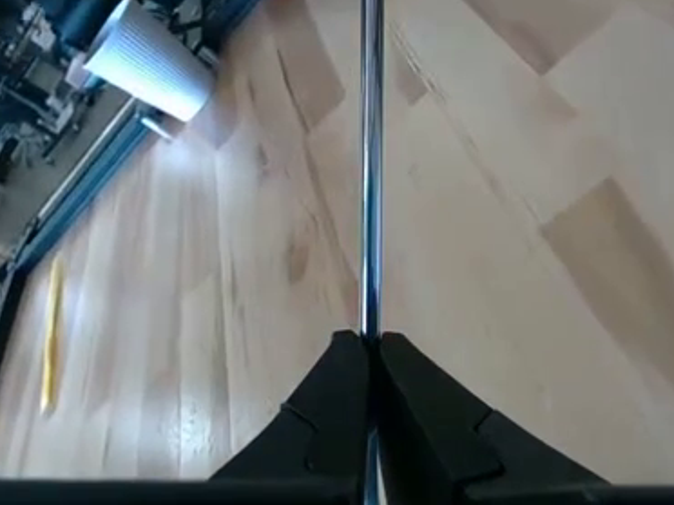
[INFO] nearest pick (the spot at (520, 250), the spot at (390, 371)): spot at (390, 371)
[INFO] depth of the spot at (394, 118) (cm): 35.6
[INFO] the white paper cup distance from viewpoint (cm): 57.5
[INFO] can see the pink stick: No
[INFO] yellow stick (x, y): (51, 335)
